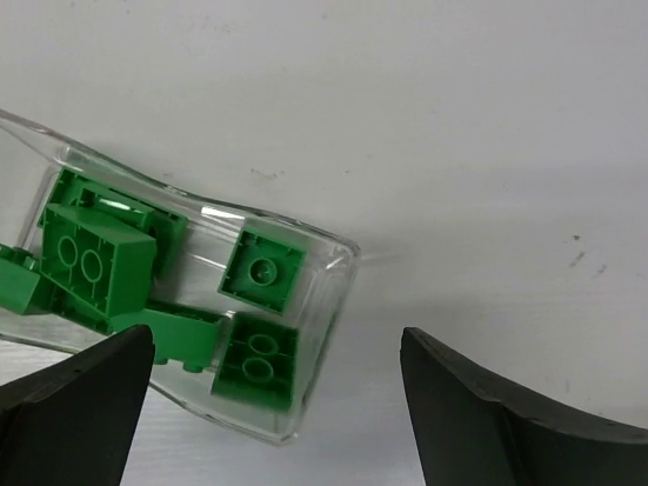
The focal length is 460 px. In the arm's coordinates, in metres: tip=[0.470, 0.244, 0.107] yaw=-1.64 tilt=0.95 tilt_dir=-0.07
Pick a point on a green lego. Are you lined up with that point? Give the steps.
Green lego: pixel (1, 275)
Where the gripper would land, going straight down: (279, 332)
Error right in the picture ≈ -0.117 m
Error up in the picture ≈ 0.023 m
Picture right, in the arm's axes = (cos(yaw), sin(yaw)) = (cos(-1.64), sin(-1.64)) = (-0.069, -0.998)
Picture up, in the arm's axes = (-sin(yaw), cos(yaw)) = (0.998, -0.069)
Move = error right * picture right + error up * picture up = -0.117 * (-0.069, -0.998) + 0.023 * (0.998, -0.069) = (0.031, 0.115) m
Target = tip + move = (0.470, 0.244) + (0.031, 0.115) = (0.501, 0.359) m
Length of the move = sqrt(0.031^2 + 0.115^2) = 0.119 m
Lined up (within 0.02 m)? 0.119 >= 0.02, so no
